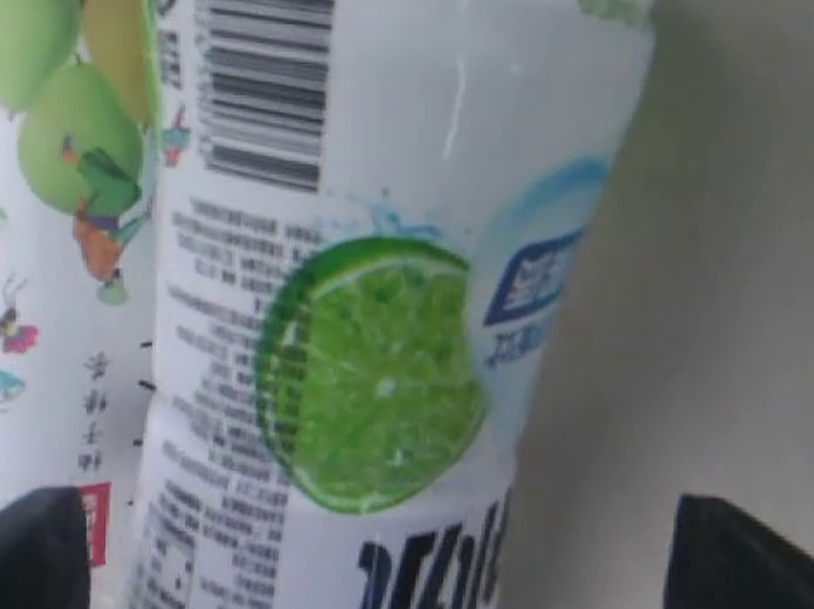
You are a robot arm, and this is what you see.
- If we want the gripper closer to the barcode seen at x=260, y=71, do we nudge it right or left?
A: right B: left
- B: left
- Which direction, right or left, would a robot push the barcode seen at x=260, y=71 to get it to the lime-label bottle seen at x=385, y=381?
A: left B: right
- B: right
- As seen in the frame, should the barcode seen at x=260, y=71 be carried up or down to reach the lime-label bottle seen at x=385, y=381?
A: up B: down
- B: down
